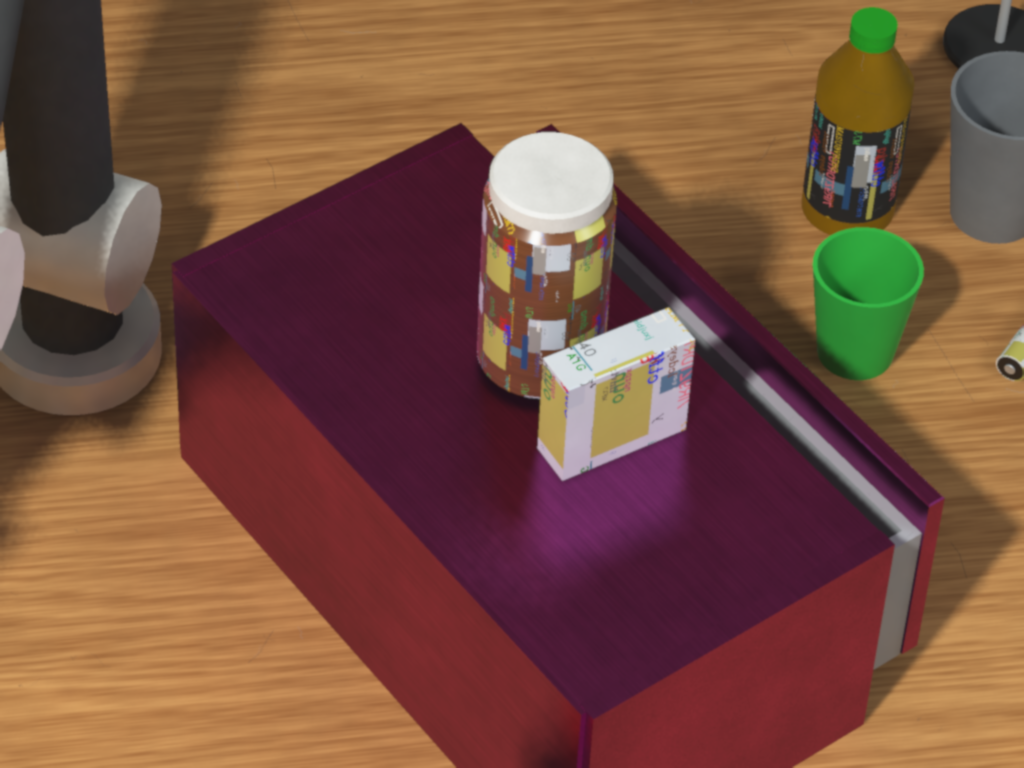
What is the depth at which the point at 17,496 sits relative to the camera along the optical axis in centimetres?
232.0

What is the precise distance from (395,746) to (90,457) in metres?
0.294

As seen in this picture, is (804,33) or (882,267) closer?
(882,267)

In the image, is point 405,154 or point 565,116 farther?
point 565,116

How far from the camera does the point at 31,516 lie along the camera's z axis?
2309 mm

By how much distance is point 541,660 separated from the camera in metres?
2.036

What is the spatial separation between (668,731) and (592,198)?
0.298 metres

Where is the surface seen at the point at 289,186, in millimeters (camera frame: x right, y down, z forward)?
(-150, -133, 2511)

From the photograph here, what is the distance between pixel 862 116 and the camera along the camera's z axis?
241.3 cm

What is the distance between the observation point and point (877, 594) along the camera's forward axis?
6.974 ft

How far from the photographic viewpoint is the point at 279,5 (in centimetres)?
263.2

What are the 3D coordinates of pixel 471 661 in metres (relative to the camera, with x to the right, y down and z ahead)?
(-0.023, 0.156, 2.104)

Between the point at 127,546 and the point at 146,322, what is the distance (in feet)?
0.525

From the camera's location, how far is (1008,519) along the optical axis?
7.663 feet

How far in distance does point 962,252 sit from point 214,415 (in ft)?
1.777

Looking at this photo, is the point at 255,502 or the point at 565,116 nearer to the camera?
the point at 255,502

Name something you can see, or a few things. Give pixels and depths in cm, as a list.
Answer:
- box (615,393): 209.1 cm
- bottle (858,128): 242.1 cm

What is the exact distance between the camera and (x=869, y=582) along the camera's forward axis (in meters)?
2.110
